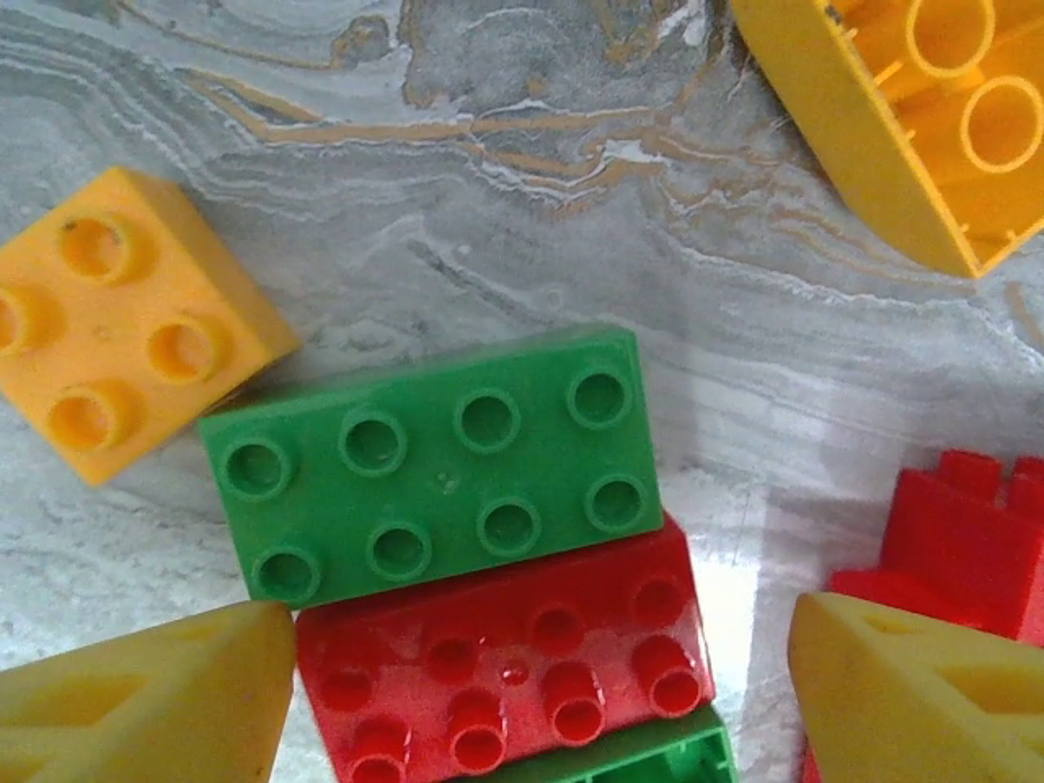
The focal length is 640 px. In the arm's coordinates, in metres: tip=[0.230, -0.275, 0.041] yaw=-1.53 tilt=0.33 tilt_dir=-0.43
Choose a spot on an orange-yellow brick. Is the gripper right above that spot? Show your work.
Orange-yellow brick: at (136, 322)
Spot straight below the gripper: (532, 612)
Error right in the picture ≈ -0.054 m
Error up in the picture ≈ 0.045 m
Picture right, in the arm's axes = (cos(yaw), sin(yaw)) = (cos(-1.53), sin(-1.53)) = (0.041, -0.999)
Picture up, in the arm's axes = (-sin(yaw), cos(yaw)) = (0.999, 0.041)
Move = error right * picture right + error up * picture up = -0.054 * (0.041, -0.999) + 0.045 * (0.999, 0.041) = (0.043, 0.056) m
New position = tip + move = (0.230, -0.275) + (0.043, 0.056) = (0.273, -0.219) m
Length of the move = sqrt(0.043^2 + 0.056^2) = 0.071 m
Lined up (within 0.02 m)? 0.071 >= 0.02, so no
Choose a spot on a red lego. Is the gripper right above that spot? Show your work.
Red lego: at (462, 676)
Spot straight below the gripper: (532, 612)
Error right in the picture ≈ -0.011 m
Error up in the picture ≈ -0.010 m
Picture right, in the arm's axes = (cos(yaw), sin(yaw)) = (cos(-1.53), sin(-1.53)) = (0.041, -0.999)
Picture up, in the arm's axes = (-sin(yaw), cos(yaw)) = (0.999, 0.041)
Move = error right * picture right + error up * picture up = -0.011 * (0.041, -0.999) + (-0.010) * (0.999, 0.041) = (-0.010, 0.011) m
New position = tip + move = (0.230, -0.275) + (-0.010, 0.011) = (0.220, -0.264) m
Length of the move = sqrt((-0.010)^2 + 0.011^2) = 0.015 m
Lined up (within 0.02 m)? 0.015 < 0.02, so yes
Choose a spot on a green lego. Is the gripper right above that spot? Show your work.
Green lego: at (367, 482)
Spot straight below the gripper: (532, 612)
Error right in the picture ≈ -0.024 m
Error up in the picture ≈ 0.022 m
Picture right, in the arm's axes = (cos(yaw), sin(yaw)) = (cos(-1.53), sin(-1.53)) = (0.041, -0.999)
Picture up, in the arm's axes = (-sin(yaw), cos(yaw)) = (0.999, 0.041)
Move = error right * picture right + error up * picture up = -0.024 * (0.041, -0.999) + 0.022 * (0.999, 0.041) = (0.021, 0.025) m
New position = tip + move = (0.230, -0.275) + (0.021, 0.025) = (0.251, -0.250) m
Length of the move = sqrt(0.021^2 + 0.025^2) = 0.033 m
Lined up (within 0.02 m)? 0.033 >= 0.02, so no
